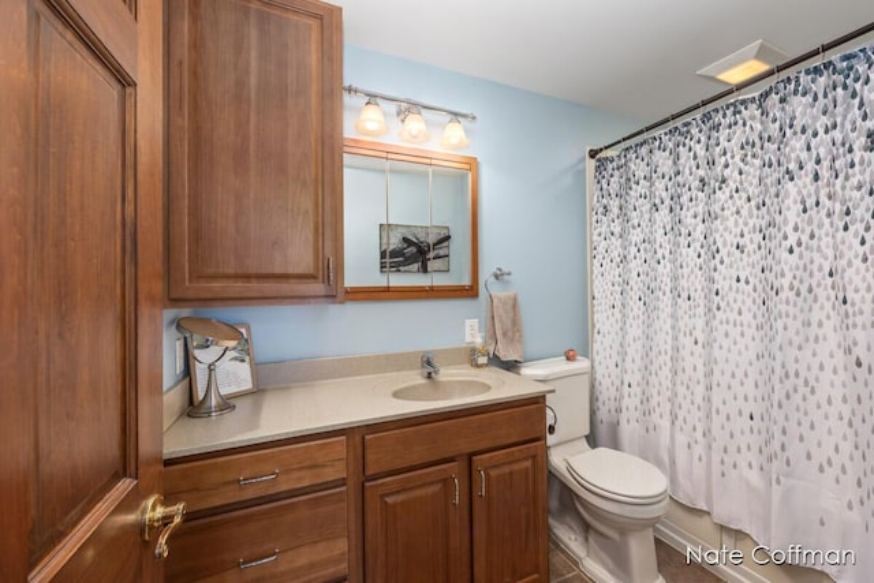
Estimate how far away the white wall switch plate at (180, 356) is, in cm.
136.9
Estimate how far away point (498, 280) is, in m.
2.084
